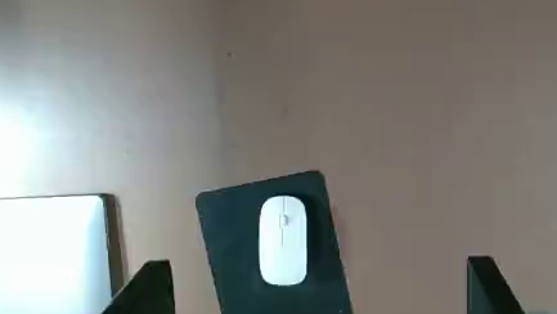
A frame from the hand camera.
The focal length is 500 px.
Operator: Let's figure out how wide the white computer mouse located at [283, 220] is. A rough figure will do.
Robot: 57 mm
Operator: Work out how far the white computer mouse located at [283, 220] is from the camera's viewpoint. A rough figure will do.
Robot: 596 mm
